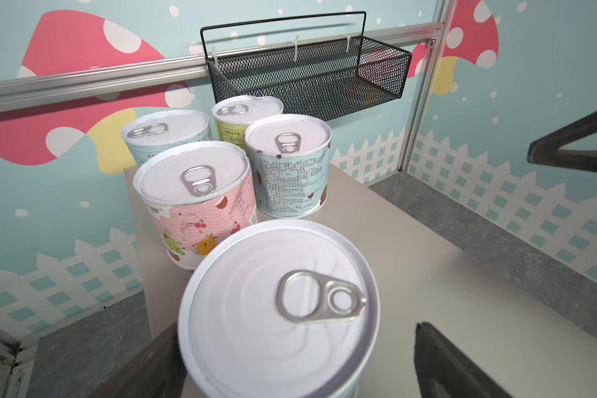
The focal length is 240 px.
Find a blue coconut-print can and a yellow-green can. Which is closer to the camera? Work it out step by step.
Blue coconut-print can: at (161, 130), depth ~ 21.4 cm
Yellow-green can: at (236, 111), depth ~ 24.8 cm
Comparison: 21.4 < 24.8
Closer to the camera: blue coconut-print can
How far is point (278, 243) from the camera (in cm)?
10.6
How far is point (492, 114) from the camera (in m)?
0.650
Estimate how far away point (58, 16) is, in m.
0.329
